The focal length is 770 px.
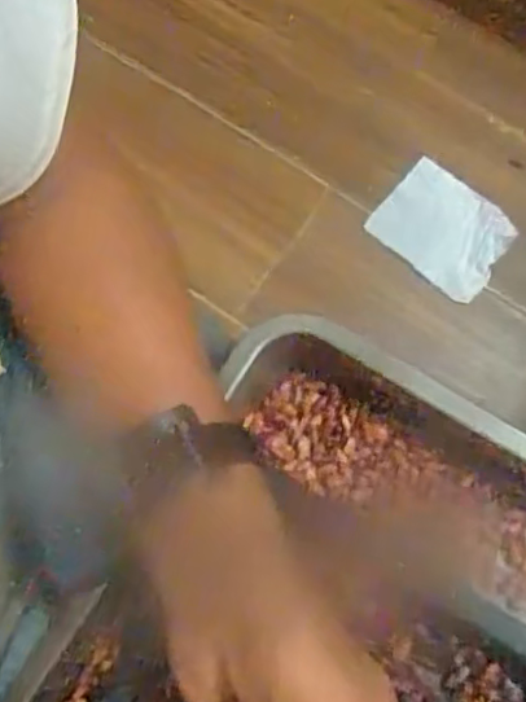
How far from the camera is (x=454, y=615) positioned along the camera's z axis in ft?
1.264

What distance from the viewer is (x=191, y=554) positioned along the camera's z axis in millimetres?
326

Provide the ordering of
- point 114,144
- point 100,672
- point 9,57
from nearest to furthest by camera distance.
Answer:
point 9,57, point 100,672, point 114,144

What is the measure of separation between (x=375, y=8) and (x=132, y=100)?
0.326 meters

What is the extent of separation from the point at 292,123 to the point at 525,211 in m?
0.305

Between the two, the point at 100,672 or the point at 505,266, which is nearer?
the point at 100,672

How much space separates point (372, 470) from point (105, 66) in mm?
699

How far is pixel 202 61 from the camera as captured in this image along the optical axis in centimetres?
97.8

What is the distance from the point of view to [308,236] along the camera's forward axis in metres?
0.899

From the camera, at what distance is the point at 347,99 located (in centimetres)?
93.8

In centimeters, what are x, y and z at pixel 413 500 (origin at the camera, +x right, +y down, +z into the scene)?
(7.8, 7.3, 40.5)

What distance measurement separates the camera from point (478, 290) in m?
0.884

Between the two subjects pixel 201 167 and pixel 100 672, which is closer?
pixel 100 672

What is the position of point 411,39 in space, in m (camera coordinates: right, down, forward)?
(0.186, -0.393, 0.921)

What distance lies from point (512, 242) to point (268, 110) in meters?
0.346

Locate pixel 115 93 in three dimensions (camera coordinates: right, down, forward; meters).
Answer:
(-0.178, -0.318, 0.902)

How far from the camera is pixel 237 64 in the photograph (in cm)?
97.3

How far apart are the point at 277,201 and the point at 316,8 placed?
272 mm

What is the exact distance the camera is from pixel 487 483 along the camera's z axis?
1.313ft

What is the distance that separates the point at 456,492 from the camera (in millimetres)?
403

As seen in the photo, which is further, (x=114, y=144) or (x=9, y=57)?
(x=114, y=144)

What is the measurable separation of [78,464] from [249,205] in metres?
0.603

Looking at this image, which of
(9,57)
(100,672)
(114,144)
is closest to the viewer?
(9,57)
